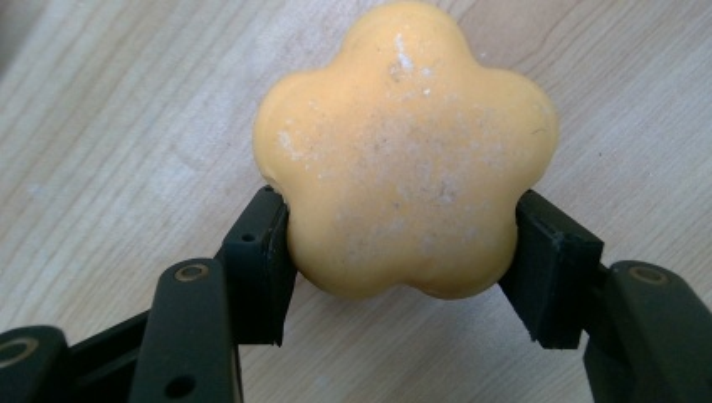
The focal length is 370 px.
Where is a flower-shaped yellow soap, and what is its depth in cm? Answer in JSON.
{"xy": [407, 135], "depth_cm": 7.2}
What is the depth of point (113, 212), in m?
0.12
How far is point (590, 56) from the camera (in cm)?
10.5
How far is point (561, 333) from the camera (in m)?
0.07
